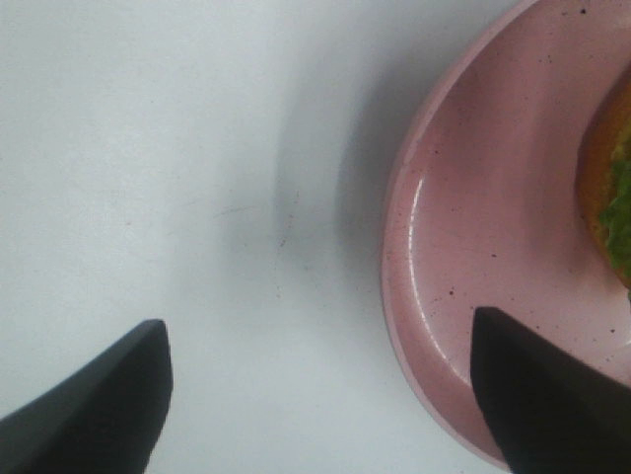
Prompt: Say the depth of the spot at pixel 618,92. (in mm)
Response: It's about 197 mm away.

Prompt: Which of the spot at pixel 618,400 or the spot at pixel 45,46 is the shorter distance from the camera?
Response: The spot at pixel 618,400 is closer to the camera.

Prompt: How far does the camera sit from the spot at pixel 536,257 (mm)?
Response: Approximately 211 mm.

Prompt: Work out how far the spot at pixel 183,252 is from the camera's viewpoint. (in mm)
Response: Approximately 194 mm.

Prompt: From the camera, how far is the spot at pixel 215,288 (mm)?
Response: I'd estimate 199 mm.

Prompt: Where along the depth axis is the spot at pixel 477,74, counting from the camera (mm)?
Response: Depth: 186 mm.

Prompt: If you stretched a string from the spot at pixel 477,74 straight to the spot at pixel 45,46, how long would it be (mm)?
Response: Approximately 155 mm.

